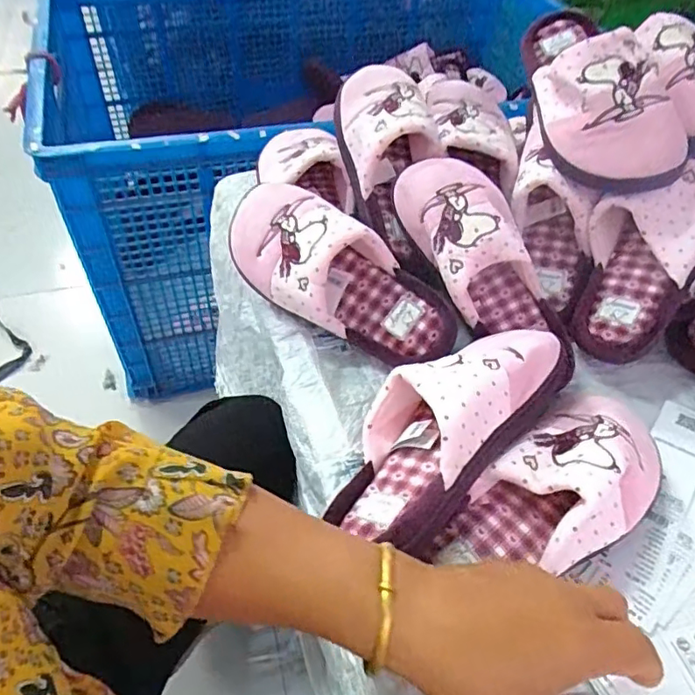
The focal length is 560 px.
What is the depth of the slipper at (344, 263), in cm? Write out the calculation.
Edge pixels: (235, 210), (453, 348)
Real size parallel to the image plane ≈ 23.5 cm
Size in the image = √((453 − 235)² + (348 − 210)²) = 258 px
Depth = focal length × real size ÷ size in the image = 560 × 23.5 ÷ 258 = 51.0 cm
